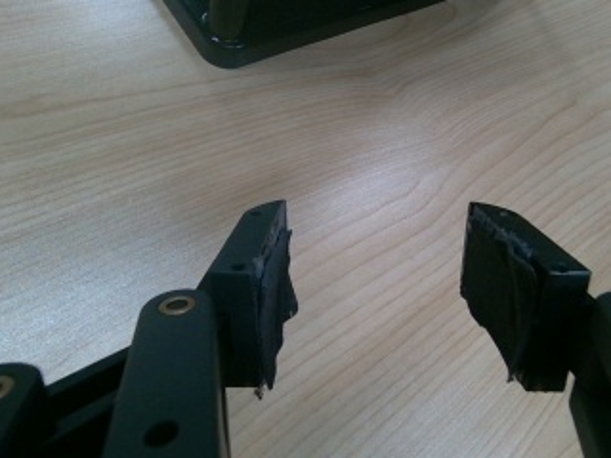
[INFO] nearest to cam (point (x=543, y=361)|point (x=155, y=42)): point (x=543, y=361)
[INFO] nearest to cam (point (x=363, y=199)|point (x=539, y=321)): point (x=539, y=321)
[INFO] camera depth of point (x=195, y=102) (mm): 184
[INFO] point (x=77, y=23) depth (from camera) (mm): 181
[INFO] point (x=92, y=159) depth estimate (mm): 162
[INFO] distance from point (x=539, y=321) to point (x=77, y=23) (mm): 204
